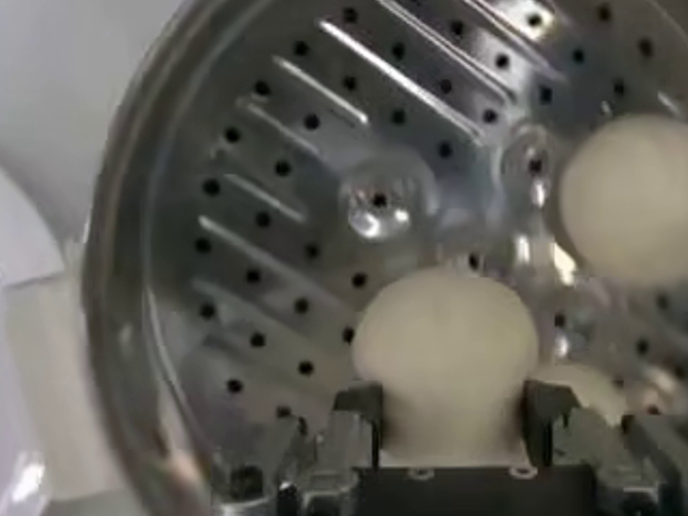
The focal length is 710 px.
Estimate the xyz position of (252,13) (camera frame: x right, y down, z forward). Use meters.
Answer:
(-0.036, -0.098, 0.287)

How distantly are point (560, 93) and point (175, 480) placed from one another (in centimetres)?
22.5

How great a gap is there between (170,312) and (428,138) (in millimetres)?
133

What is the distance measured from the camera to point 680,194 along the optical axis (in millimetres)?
270

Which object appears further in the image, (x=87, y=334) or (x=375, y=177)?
(x=375, y=177)

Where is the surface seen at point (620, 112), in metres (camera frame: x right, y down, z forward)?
(0.127, -0.067, 0.312)

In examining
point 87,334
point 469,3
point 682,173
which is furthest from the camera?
point 469,3

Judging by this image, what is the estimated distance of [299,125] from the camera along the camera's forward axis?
0.302m

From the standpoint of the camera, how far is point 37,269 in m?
0.429

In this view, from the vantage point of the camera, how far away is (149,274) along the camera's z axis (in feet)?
1.001

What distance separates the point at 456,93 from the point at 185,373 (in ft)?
0.554

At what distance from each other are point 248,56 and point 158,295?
0.106 metres

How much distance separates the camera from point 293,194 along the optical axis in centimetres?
30.7

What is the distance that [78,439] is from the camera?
0.871ft

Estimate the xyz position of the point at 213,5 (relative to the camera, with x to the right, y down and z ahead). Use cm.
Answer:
(-4.1, -8.1, 23.0)

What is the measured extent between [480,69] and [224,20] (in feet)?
0.365

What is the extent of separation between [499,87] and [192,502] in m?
0.210

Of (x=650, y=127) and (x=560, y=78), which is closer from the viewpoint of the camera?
(x=650, y=127)

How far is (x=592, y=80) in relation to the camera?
30.9 centimetres

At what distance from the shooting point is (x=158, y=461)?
266mm

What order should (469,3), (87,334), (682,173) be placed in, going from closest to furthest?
(87,334) → (682,173) → (469,3)

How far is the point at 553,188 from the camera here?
12.36 inches
